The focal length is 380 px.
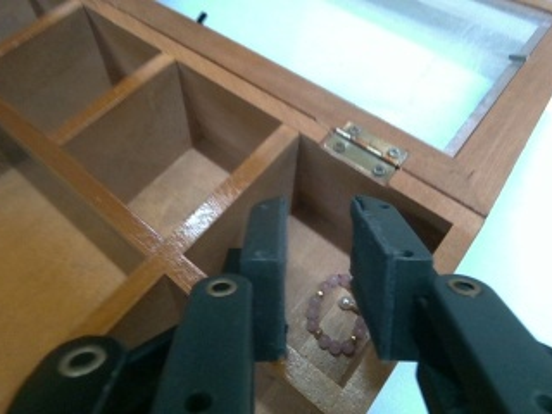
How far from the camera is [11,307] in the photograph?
0.155 meters

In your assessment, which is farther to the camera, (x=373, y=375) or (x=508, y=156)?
(x=508, y=156)

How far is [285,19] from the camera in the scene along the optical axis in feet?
0.775

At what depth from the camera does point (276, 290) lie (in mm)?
74

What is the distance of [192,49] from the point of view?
155 millimetres

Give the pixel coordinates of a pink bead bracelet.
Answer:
(335, 325)

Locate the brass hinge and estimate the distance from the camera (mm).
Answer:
(366,152), 124 mm

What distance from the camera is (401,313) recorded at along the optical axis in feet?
0.241

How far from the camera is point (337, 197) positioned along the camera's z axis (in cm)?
14.1

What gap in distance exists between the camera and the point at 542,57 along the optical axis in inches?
6.73

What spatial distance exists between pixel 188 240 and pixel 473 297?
0.075 m

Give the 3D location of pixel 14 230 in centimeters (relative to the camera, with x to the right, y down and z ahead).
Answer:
(-11.9, 1.1, 17.2)

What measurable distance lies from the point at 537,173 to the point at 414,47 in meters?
0.100

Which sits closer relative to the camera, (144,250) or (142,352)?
(142,352)

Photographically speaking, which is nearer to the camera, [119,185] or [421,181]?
[421,181]

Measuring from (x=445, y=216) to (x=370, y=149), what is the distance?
32 millimetres

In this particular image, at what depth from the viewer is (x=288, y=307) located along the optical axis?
14.7 cm

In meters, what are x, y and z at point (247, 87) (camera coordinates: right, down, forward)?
(-0.011, -0.045, 0.141)

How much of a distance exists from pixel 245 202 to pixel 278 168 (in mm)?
17
